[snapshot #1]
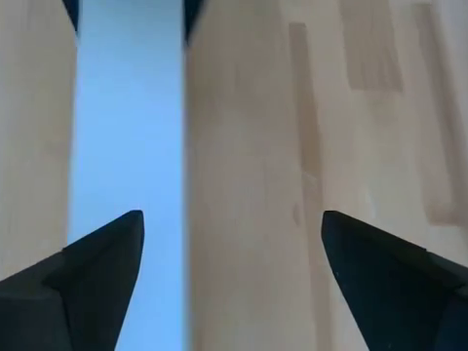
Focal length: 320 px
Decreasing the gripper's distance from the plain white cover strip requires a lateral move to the left.
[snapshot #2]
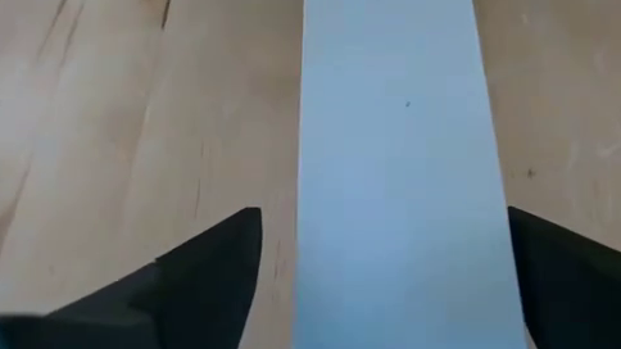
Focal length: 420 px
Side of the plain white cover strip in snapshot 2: right.
